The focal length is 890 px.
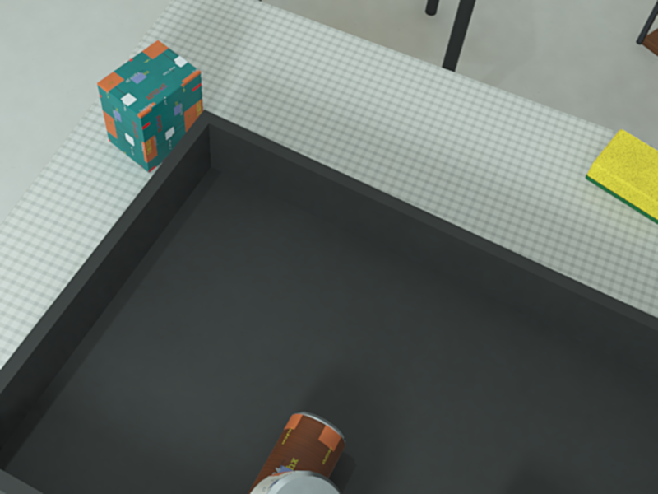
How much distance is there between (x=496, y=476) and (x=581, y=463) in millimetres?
80

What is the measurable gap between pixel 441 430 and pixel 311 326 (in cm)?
15.5

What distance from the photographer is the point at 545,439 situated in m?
0.81

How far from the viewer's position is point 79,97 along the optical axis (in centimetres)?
188.7

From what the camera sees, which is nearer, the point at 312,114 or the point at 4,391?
the point at 4,391

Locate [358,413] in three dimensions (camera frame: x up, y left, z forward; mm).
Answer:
(-152, -27, 810)

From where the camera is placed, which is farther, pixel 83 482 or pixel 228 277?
pixel 228 277

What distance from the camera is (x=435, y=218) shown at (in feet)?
2.76

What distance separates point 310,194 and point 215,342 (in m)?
0.18

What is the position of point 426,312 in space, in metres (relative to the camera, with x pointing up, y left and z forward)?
(-0.064, -0.095, 0.871)

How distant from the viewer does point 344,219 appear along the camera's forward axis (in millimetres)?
898

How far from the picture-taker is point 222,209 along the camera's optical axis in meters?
0.91

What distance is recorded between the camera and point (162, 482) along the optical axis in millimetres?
763

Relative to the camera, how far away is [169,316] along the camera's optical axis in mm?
846

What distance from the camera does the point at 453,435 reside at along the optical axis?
807 millimetres

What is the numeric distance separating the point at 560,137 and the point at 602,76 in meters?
1.13
